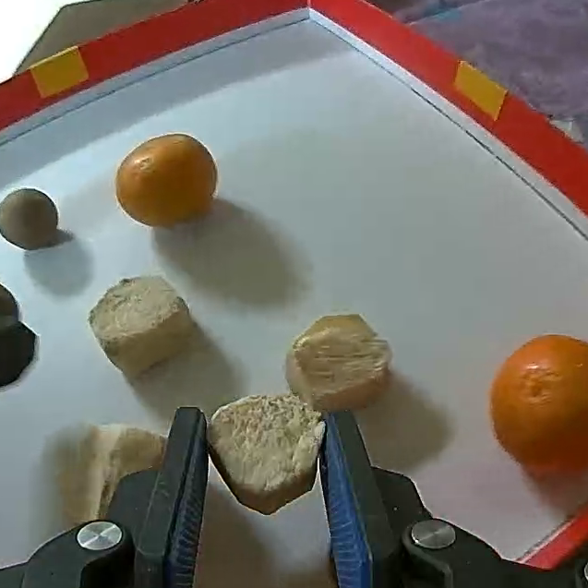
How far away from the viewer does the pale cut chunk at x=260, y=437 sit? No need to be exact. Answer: 12 centimetres
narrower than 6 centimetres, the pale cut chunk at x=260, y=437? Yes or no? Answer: Yes
